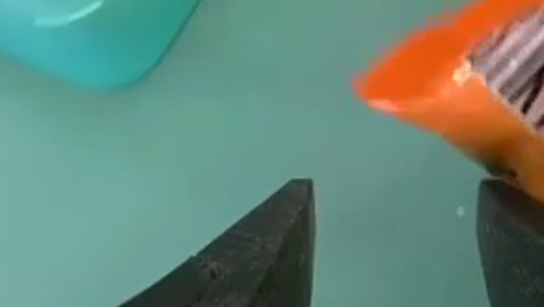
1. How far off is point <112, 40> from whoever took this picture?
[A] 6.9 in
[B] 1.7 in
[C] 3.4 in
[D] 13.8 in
A
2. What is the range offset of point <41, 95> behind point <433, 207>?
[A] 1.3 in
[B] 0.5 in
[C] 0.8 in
A
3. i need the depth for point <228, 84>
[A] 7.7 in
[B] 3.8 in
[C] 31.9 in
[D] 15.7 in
A
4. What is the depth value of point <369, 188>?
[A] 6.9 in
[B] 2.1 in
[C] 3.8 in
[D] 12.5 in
A
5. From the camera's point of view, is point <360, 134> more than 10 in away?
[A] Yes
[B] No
B
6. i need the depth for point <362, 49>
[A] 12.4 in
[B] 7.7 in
B
